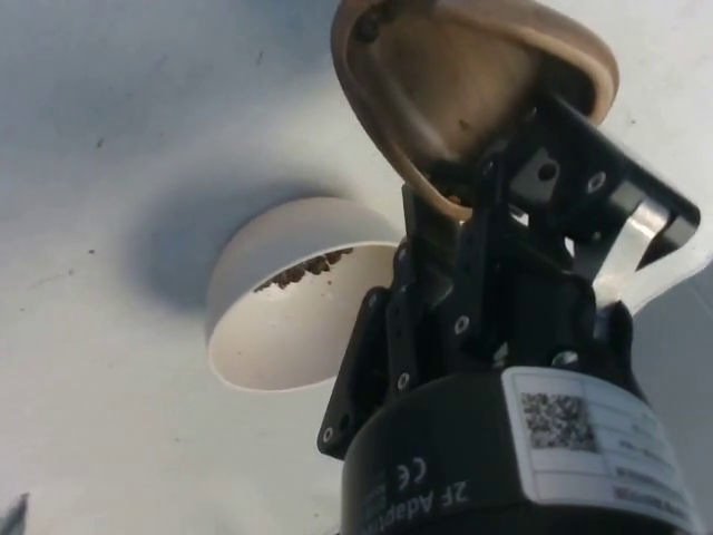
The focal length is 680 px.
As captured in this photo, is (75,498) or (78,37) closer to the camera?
(78,37)

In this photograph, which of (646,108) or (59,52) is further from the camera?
(646,108)

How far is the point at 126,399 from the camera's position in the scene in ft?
1.396

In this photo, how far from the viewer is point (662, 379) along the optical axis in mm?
1131

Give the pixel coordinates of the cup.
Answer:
[446,79]

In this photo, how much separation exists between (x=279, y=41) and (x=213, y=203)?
0.286ft

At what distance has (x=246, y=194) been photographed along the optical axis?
0.327m

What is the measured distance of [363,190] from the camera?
1.176ft

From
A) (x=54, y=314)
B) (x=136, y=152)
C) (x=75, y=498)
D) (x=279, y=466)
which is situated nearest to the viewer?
(x=136, y=152)

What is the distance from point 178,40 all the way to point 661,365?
1075 mm

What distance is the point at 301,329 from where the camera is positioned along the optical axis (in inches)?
15.32

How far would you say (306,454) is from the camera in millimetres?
606

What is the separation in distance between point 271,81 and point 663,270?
0.439 metres

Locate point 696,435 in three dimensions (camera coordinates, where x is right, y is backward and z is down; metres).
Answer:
(0.539, -1.089, 0.248)

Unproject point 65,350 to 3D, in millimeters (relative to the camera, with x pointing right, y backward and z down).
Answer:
(-157, -366, 38)

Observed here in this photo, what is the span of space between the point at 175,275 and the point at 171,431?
6.70 inches

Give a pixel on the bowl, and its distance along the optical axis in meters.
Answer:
(291, 302), 0.389 meters

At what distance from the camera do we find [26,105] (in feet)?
0.818

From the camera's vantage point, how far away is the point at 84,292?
33.7cm
